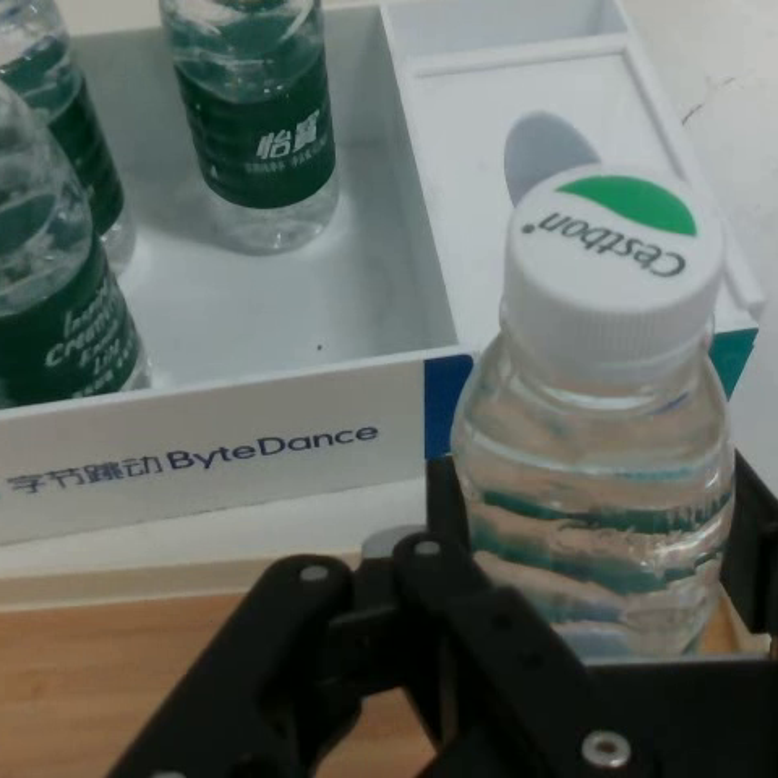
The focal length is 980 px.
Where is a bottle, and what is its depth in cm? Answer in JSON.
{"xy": [248, 57], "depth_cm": 36.7}
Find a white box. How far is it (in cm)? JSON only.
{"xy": [255, 420], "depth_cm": 33.5}
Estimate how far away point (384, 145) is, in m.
0.482
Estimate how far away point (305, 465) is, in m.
0.366
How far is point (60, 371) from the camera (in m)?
0.341
